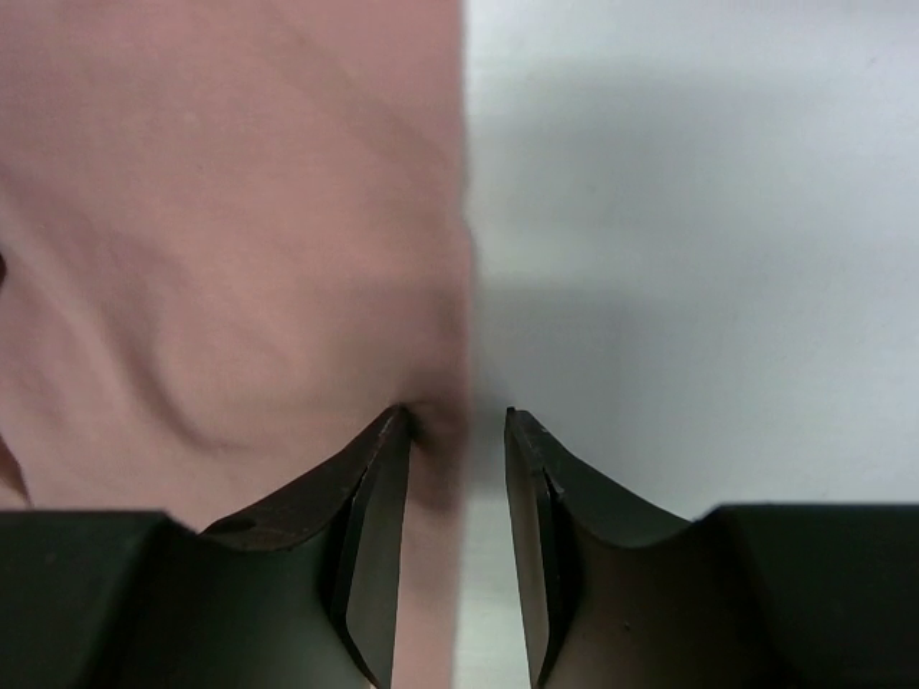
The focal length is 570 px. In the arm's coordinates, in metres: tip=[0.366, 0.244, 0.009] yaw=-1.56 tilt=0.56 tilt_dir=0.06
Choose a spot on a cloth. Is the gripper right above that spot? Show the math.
Cloth: pixel (234, 240)
Spot straight below the gripper: (455, 416)
Error right in the picture ≈ -0.051 m
Error up in the picture ≈ 0.048 m
Picture right, in the arm's axes = (cos(yaw), sin(yaw)) = (cos(-1.56), sin(-1.56)) = (0.011, -1.000)
Picture up, in the arm's axes = (-sin(yaw), cos(yaw)) = (1.000, 0.011)
Move = error right × picture right + error up × picture up = -0.051 × (0.011, -1.000) + 0.048 × (1.000, 0.011) = (0.047, 0.052) m
Target = tip + move = (0.366, 0.244) + (0.047, 0.052) = (0.413, 0.296) m
Length of the move = √(0.047² + 0.052²) = 0.070 m
Lined up (within 0.02 m)? 0.070 ≥ 0.02, so no
